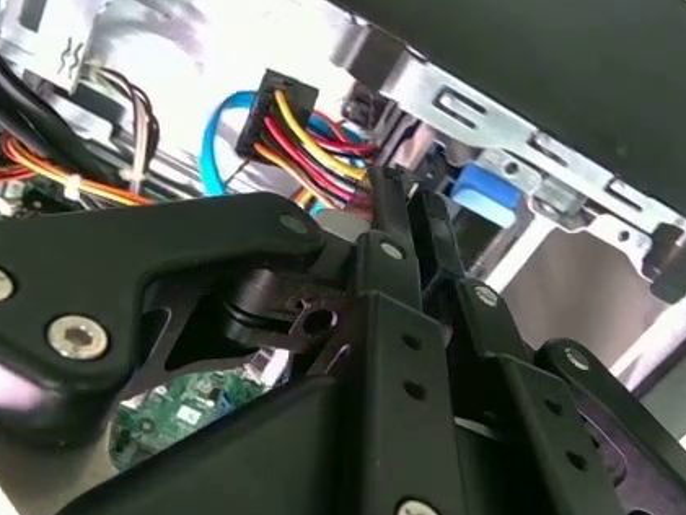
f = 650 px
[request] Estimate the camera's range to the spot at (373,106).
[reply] roughly 10.5 inches
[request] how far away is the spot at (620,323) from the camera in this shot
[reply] roughly 7.9 inches
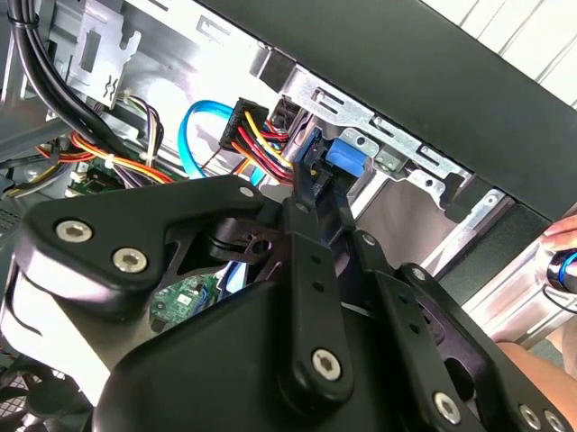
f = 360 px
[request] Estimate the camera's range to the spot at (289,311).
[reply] roughly 2.9 inches
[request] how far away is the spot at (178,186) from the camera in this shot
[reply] roughly 3.8 inches
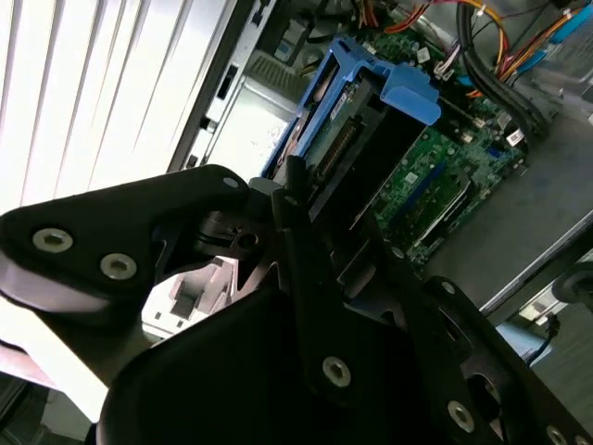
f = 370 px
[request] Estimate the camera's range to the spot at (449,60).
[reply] roughly 13.9 inches
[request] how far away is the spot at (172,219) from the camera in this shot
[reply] roughly 3.5 inches
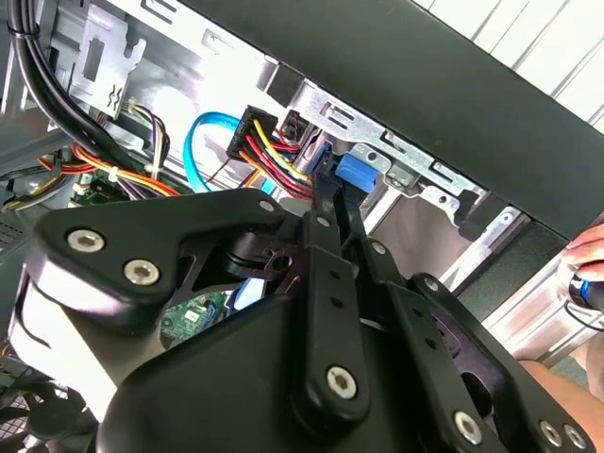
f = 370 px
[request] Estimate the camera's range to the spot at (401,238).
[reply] roughly 11.0 inches
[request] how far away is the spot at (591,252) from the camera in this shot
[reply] roughly 12.6 inches
